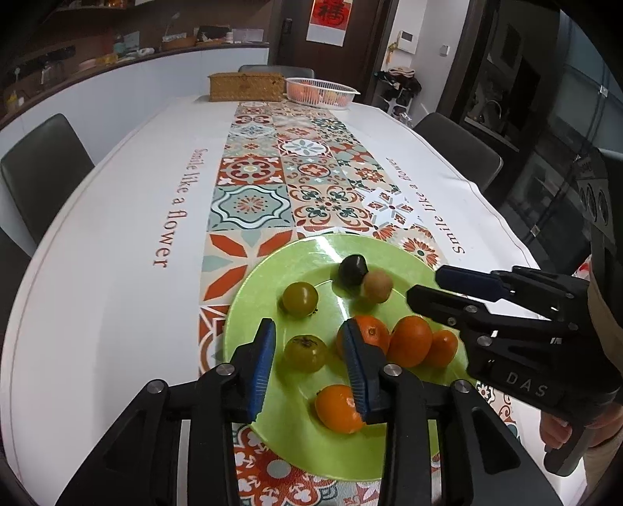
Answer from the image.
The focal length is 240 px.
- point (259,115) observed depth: 530 millimetres
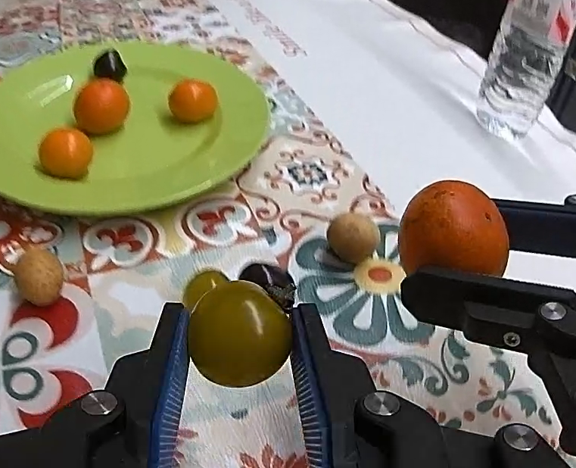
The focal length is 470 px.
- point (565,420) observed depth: 85 millimetres
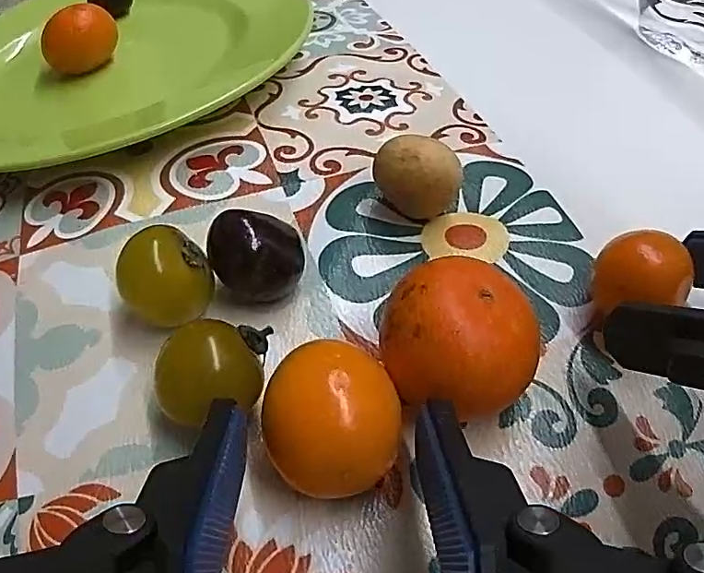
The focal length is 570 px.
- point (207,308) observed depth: 163 millimetres
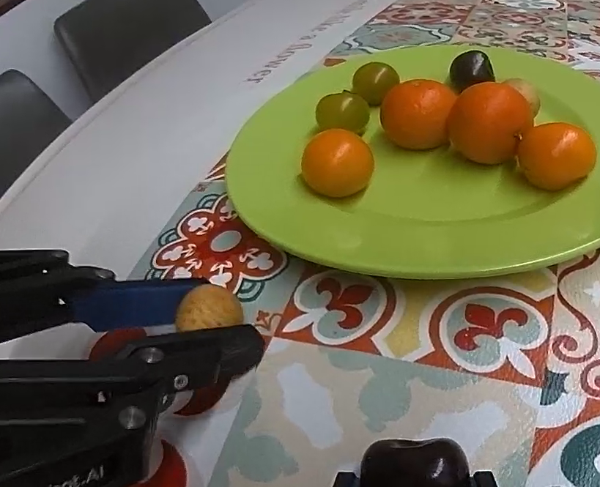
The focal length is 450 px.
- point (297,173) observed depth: 223 millimetres
